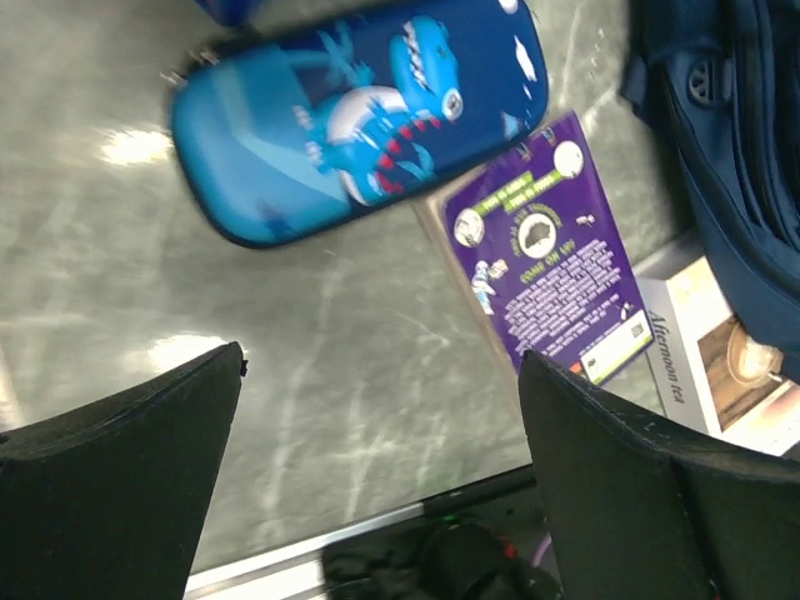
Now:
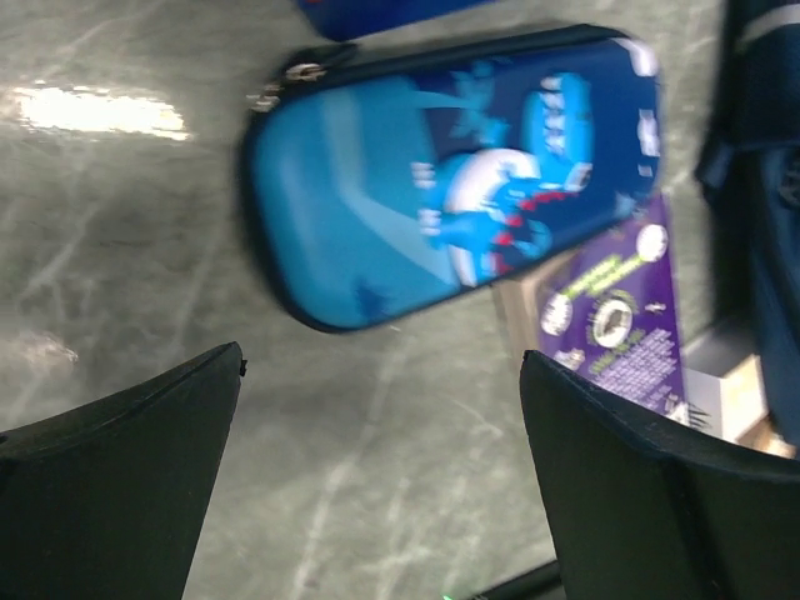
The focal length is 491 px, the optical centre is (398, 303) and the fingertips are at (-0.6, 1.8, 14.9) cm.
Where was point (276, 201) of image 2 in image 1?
[193, 151]
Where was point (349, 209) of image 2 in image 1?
[247, 150]
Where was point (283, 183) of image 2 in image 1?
[196, 138]
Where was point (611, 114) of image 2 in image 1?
[479, 45]
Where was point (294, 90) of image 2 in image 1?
[193, 69]
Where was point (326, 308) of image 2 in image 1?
[244, 228]
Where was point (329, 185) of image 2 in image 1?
[230, 135]
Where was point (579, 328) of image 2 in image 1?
[503, 241]
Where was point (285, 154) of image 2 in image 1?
[194, 116]
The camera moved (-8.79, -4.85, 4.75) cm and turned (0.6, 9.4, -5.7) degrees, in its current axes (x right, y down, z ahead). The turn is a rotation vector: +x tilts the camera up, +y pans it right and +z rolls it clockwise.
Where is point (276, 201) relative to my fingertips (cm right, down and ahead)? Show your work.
Same point in image 1: (193, 151)
Lens distortion: small
Without the rotation = (193, 151) rotated by (-0.6, -9.4, 5.7) degrees = (110, 118)
Shift in x = 110 - 276 = -166 px
Pixels from centre = 110 - 398 = -288 px
Depth = (focal length · move right - pixels from centre · move ahead) / shift = (491 · (-8.79) - (-288) · 4.75) / (-166) = (-4315.89 - (-1368)) / (-166) = -2947.89 / (-166) = 17.8 cm
Right of the camera = (x - centre x) · depth / focal length = (276 - 398) · 17.8 / 491 = -4.4 cm
Down from the camera = (y - centre y) · depth / focal length = (201 - 303) · 17.8 / 491 = -3.7 cm
Offset = (right, down, depth) - fingertips = (-4.4, -3.7, 17.8) - (-0.6, 1.8, 14.9) = (-3.8, -5.5, 2.9) cm
Would closing now pinch that exact spot? no
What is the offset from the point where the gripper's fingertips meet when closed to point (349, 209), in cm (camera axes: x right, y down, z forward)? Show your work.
Same point in image 1: (247, 150)
Lens distortion: small
Without the rotation = (247, 150) rotated by (-0.6, -9.4, 5.7) degrees = (171, 127)
Shift in x = 171 - 349 = -178 px
Pixels from centre = 171 - 398 = -227 px
Depth = (focal length · move right - pixels from centre · move ahead) / shift = (491 · (-8.79) - (-227) · 4.75) / (-178) = (-4315.89 - (-1078.25)) / (-178) = -3237.64 / (-178) = 18.2 cm
Right of the camera = (x - centre x) · depth / focal length = (349 - 398) · 18.2 / 491 = -1.8 cm
Down from the camera = (y - centre y) · depth / focal length = (209 - 303) · 18.2 / 491 = -3.5 cm
Offset = (right, down, depth) - fingertips = (-1.8, -3.5, 18.2) - (-0.6, 1.8, 14.9) = (-1.2, -5.3, 3.3) cm
Would closing now pinch that exact spot? no
